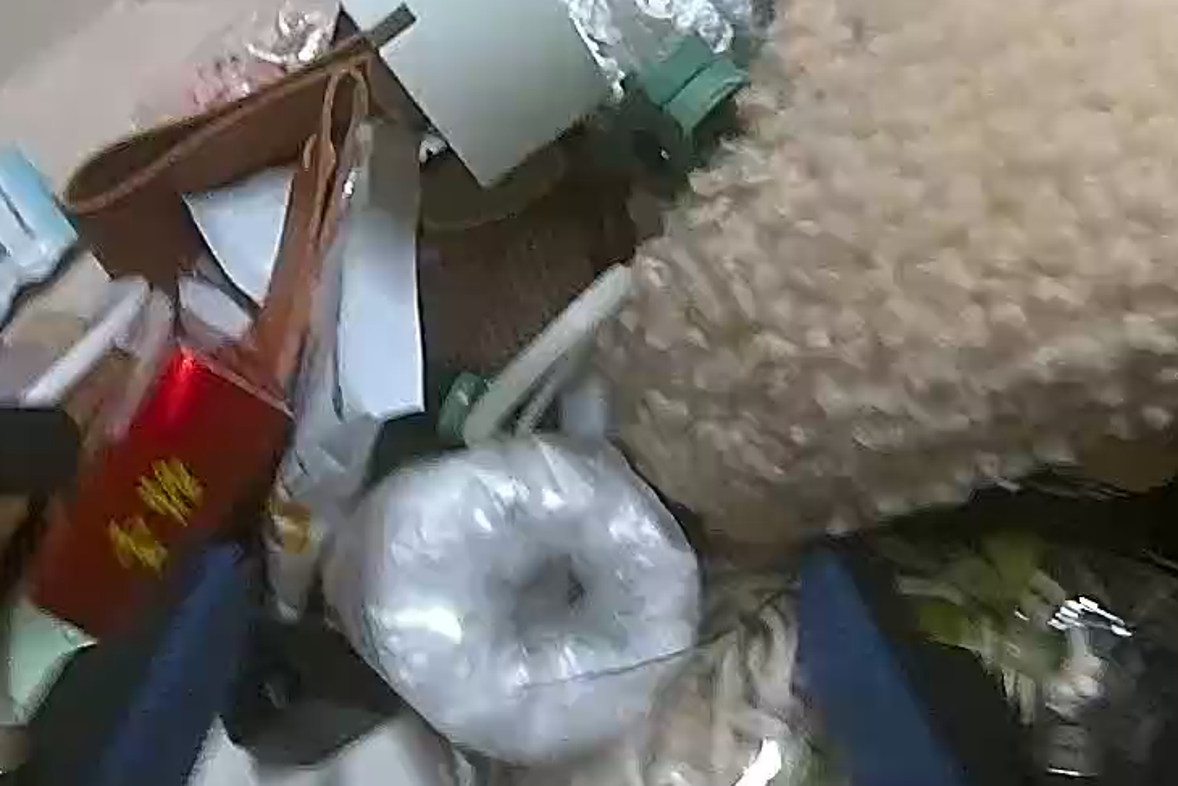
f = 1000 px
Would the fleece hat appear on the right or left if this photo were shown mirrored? left
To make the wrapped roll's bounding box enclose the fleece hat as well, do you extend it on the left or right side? right
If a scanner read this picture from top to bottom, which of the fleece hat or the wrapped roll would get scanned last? the wrapped roll
